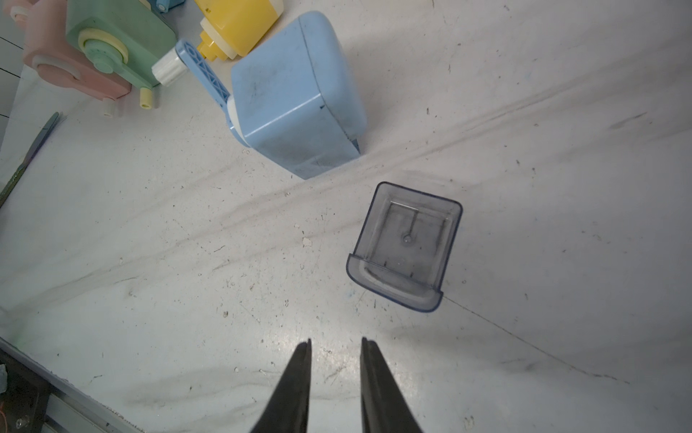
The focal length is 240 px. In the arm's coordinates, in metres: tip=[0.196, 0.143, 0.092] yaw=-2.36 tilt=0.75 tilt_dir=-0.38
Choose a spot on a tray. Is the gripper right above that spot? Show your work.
Tray: at (406, 247)
Going straight down, the gripper lands at: (377, 318)
Gap right in the image ≈ 0.022 m
Gap up in the image ≈ 0.046 m
Image right, in the arm's axes = (cos(yaw), sin(yaw)) = (cos(-2.36), sin(-2.36)) = (-0.710, -0.704)
Image up, in the arm's axes = (-sin(yaw), cos(yaw)) = (0.704, -0.710)
Move = gap right * image right + gap up * image up = 0.022 * (-0.710, -0.704) + 0.046 * (0.704, -0.710) = (0.017, -0.048) m
New position = tip + move = (0.196, 0.143) + (0.017, -0.048) = (0.213, 0.095) m
Length of the move = sqrt(0.017^2 + (-0.048)^2) = 0.051 m
Lined up (within 0.02 m)? 0.051 >= 0.02, so no
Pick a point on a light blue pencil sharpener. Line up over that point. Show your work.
Light blue pencil sharpener: at (296, 97)
Going straight down, the gripper lands at: (377, 318)
Gap right in the image ≈ -0.022 m
Gap up in the image ≈ 0.110 m
Image right, in the arm's axes = (cos(yaw), sin(yaw)) = (cos(-2.36), sin(-2.36)) = (-0.710, -0.704)
Image up, in the arm's axes = (-sin(yaw), cos(yaw)) = (0.704, -0.710)
Move = gap right * image right + gap up * image up = -0.022 * (-0.710, -0.704) + 0.110 * (0.704, -0.710) = (0.093, -0.063) m
New position = tip + move = (0.196, 0.143) + (0.093, -0.063) = (0.289, 0.080) m
Length of the move = sqrt(0.093^2 + (-0.063)^2) = 0.112 m
Lined up before moving (within 0.02 m)? 0.112 >= 0.02, so no
